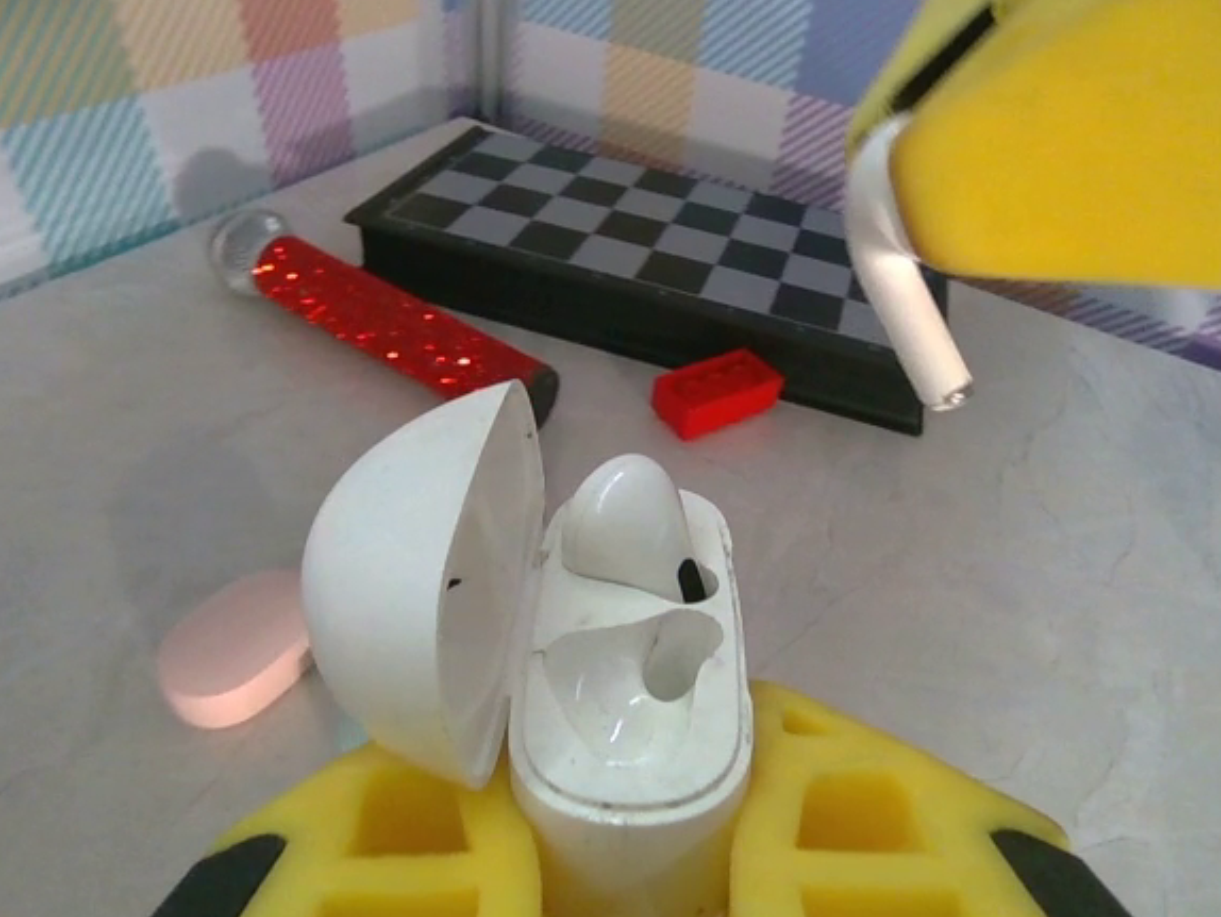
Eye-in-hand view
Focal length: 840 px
If this photo were flipped top-to-bottom, on which side of centre would the lid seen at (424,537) be: left or right? Left.
If the hand sits mid-frame, which side of it, left or right, has more room to spare because of the lid? Right.
